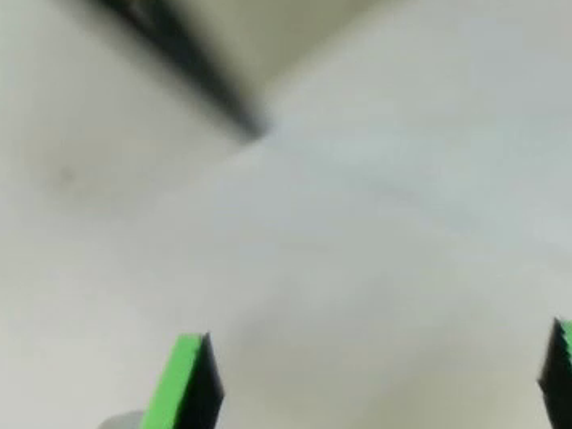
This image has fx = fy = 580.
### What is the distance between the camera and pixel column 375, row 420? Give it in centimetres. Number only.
26.5

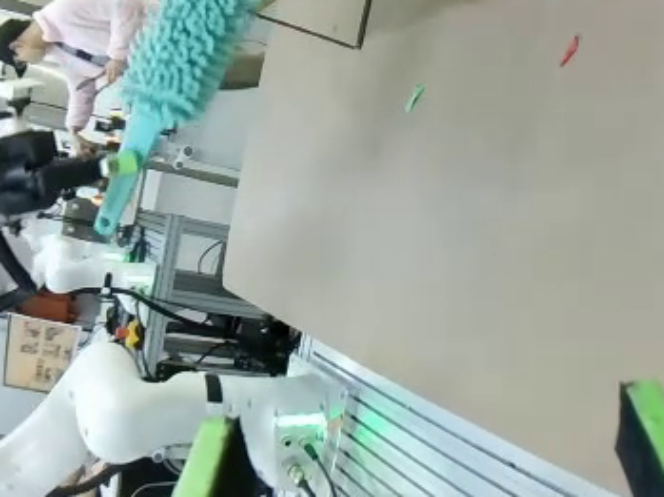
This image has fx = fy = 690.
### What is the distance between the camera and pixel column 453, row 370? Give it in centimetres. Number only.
59.2

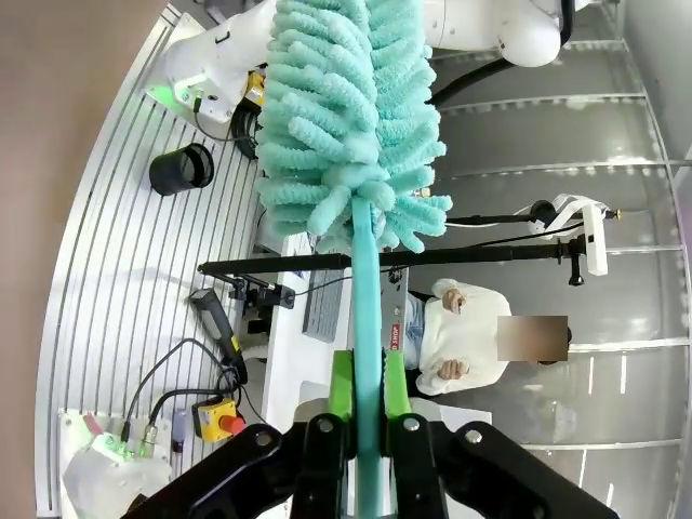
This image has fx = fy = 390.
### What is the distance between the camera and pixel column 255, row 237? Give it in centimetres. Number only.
93.5

